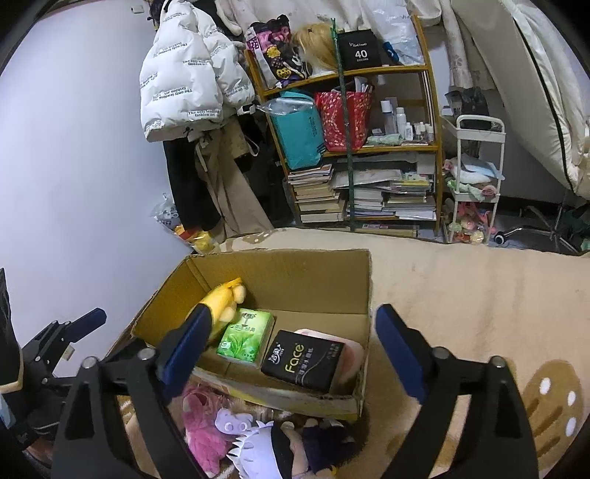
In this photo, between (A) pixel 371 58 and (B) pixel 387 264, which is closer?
(B) pixel 387 264

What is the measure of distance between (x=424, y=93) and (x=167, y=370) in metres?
1.178

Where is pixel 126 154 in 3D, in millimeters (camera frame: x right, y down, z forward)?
(-817, -442, 826)

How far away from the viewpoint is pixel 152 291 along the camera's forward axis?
1.044 meters

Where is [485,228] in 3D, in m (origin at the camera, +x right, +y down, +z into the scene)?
(0.829, -0.071, 0.726)

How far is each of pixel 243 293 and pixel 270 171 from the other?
35.90 inches

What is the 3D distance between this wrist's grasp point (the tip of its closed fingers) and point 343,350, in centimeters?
7.7

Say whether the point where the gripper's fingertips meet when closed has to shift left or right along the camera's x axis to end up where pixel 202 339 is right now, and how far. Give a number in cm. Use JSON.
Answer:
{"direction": "left", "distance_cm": 4.2}

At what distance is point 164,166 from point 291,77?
0.768 metres

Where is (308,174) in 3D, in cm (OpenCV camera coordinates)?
(6.3, -30.0, 94.8)

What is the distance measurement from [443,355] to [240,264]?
0.245 metres

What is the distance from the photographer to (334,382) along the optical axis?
157mm

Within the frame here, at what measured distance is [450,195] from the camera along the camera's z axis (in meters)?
0.913

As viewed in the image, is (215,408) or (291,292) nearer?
(215,408)

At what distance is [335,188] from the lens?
0.976 meters

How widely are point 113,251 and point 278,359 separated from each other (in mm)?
1081

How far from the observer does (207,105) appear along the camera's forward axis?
60.0 centimetres

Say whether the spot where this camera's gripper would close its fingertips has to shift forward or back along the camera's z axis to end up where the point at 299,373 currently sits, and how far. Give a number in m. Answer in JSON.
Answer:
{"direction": "forward", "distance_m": 0.033}

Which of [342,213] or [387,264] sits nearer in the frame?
[387,264]

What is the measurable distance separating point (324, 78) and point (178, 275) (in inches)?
32.72

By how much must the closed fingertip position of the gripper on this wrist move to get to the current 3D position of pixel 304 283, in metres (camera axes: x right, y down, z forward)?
(0.012, 0.009, 0.136)

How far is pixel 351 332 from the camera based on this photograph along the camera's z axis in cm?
25.9

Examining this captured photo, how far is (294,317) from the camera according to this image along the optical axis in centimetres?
30.1

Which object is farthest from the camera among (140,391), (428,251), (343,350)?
(428,251)

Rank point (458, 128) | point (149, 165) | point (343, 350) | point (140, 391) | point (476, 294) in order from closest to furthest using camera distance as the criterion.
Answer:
point (140, 391), point (343, 350), point (476, 294), point (458, 128), point (149, 165)

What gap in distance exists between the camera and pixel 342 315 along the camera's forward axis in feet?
0.926

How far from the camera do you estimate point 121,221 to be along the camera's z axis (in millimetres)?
864
